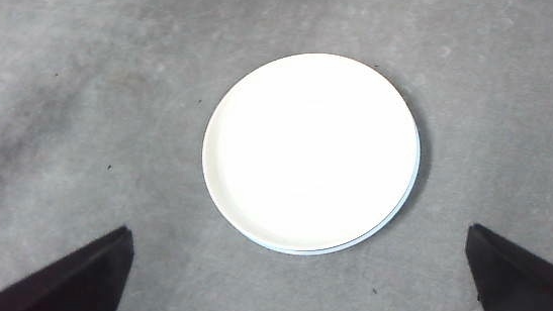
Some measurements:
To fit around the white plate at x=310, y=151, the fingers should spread 21.1 cm.
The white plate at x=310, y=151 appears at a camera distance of 45.4 cm.
